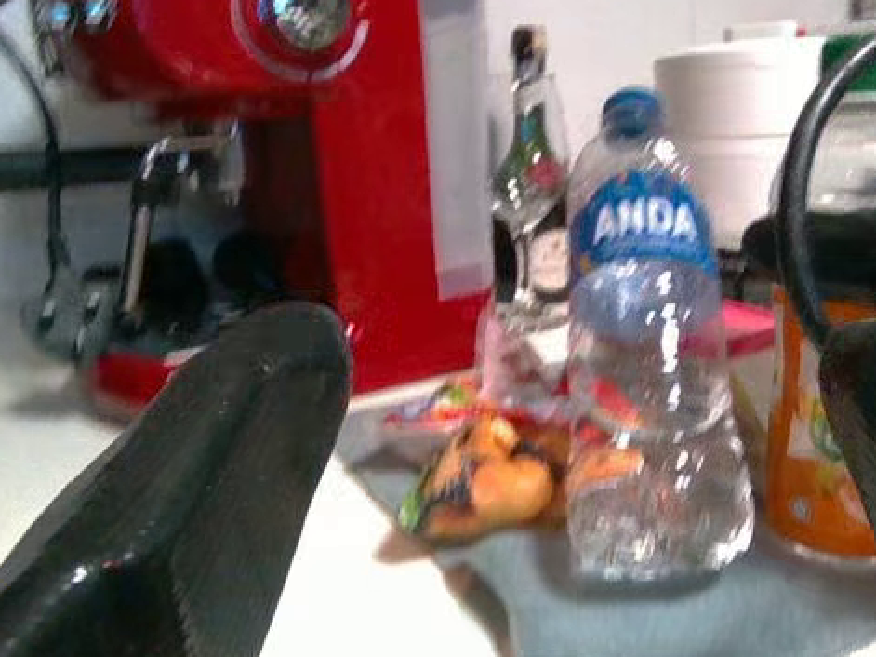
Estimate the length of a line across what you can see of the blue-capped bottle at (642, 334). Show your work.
True size ≈ 5.5 cm
Edge pixels: (570, 334), (722, 334)
Size in the image = 722 - 570 = 152 px
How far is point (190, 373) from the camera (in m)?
0.075
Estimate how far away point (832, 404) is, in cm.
9.8
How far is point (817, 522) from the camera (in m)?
0.261
